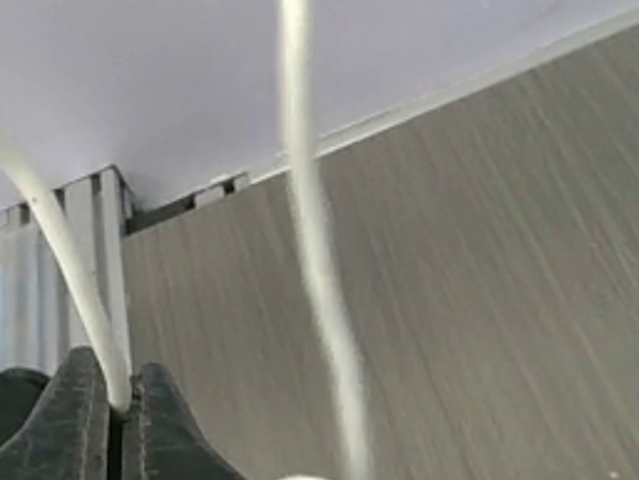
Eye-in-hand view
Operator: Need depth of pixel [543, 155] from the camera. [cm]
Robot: Looks like 57.2 cm.
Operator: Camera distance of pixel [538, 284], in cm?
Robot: Its depth is about 51.6 cm.
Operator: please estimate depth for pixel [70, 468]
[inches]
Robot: Approximately 3.7 in.
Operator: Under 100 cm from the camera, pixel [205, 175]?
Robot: Yes
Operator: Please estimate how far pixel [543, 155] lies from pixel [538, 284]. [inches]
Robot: Around 3.6 in.
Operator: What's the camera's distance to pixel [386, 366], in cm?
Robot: About 51.0 cm from the camera.
